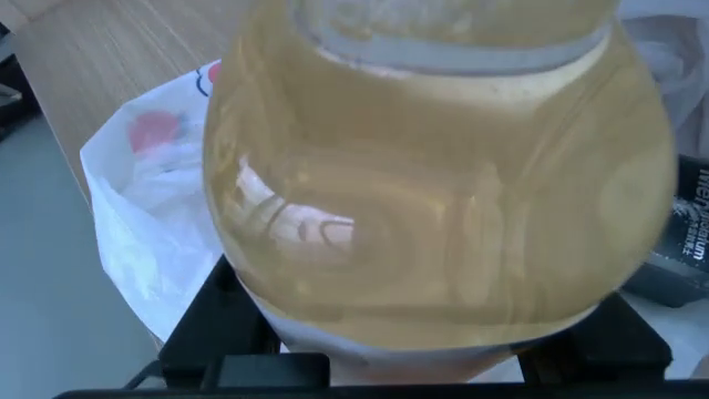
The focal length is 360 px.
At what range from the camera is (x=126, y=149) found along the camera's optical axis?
0.153m

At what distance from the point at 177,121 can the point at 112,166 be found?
0.034 m

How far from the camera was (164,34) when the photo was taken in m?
0.327

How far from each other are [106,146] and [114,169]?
0.40 inches

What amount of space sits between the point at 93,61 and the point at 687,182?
0.434 metres

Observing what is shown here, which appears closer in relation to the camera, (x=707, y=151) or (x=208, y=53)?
(x=707, y=151)

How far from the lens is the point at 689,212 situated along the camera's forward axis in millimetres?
146

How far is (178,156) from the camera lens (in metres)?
0.163

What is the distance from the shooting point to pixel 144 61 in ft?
1.025

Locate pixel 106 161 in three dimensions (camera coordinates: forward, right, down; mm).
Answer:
(144, -101, -15)

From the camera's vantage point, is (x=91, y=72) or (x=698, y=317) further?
(x=91, y=72)

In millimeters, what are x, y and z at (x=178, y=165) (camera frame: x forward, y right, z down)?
(163, -80, -15)

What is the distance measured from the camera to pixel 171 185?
0.524 ft

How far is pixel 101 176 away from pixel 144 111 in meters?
0.037

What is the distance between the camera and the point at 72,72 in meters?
0.321

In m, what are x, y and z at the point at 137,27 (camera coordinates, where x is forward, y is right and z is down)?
(0.339, -0.207, -0.163)

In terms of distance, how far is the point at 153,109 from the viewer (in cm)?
16.1

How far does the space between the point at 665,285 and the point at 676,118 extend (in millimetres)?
103

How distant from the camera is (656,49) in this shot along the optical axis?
0.201 meters
